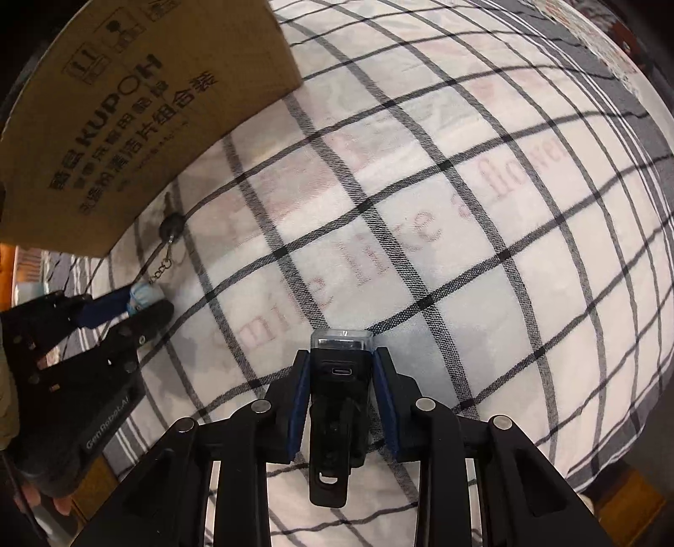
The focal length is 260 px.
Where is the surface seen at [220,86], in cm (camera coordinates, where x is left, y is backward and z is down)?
(7.1, -10.4, -11.9)

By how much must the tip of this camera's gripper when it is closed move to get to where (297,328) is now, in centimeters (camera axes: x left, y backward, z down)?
(2.4, -0.3, -1.6)

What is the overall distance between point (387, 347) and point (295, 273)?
2.37 inches

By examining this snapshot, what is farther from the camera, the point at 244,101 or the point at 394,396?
the point at 244,101

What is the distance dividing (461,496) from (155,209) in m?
0.233

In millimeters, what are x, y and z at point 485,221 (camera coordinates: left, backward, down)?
(-76, -119, -36)

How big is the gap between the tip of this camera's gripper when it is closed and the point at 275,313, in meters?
0.044

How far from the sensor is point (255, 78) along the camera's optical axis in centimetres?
11.3

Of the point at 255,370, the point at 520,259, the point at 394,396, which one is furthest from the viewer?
the point at 255,370

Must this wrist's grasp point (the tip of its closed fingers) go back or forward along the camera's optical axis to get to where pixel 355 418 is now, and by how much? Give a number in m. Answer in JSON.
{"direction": "back", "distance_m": 0.025}

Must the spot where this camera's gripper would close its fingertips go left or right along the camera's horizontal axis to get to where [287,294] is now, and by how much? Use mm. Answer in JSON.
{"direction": "left", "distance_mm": 29}

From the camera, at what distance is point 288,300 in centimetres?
13.4

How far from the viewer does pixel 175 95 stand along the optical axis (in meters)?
0.090

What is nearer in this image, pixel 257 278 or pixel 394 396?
pixel 394 396

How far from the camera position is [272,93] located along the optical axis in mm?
132

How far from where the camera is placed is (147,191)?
14.3cm

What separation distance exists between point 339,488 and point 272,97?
22.6 cm

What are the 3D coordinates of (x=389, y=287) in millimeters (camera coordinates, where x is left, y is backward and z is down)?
(-24, -126, -1)

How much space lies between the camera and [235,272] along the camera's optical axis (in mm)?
140

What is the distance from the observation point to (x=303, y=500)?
5.00 inches

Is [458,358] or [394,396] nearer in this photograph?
[394,396]

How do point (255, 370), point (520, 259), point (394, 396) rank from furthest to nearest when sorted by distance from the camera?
point (255, 370), point (520, 259), point (394, 396)

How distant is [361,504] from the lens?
121 mm

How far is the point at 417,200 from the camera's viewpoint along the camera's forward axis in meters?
0.125

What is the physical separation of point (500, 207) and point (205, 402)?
212 millimetres

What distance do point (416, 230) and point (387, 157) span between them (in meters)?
0.045

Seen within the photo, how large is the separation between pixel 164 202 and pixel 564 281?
271 millimetres
